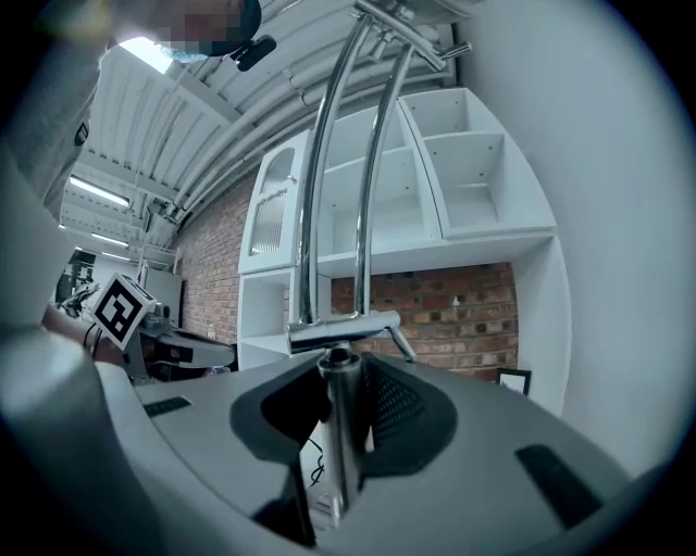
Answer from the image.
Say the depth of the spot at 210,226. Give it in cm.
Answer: 157.3 centimeters
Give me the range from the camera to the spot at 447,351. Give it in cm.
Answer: 52.6 centimeters
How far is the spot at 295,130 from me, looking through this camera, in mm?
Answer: 1081 millimeters
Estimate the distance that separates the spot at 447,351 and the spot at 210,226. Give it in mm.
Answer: 2431 millimeters
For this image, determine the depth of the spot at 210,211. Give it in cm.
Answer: 170.6 centimeters
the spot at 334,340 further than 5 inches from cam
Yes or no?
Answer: no
